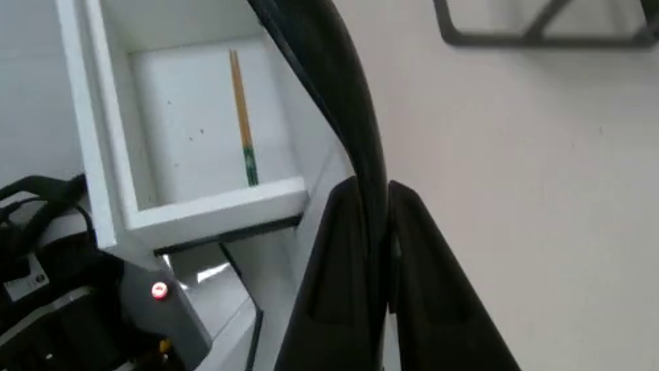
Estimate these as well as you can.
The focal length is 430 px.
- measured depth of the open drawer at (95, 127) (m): 0.456
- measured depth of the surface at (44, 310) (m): 0.702
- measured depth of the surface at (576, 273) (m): 0.215
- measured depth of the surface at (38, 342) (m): 0.668
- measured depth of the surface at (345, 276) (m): 0.086
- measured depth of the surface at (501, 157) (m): 0.227
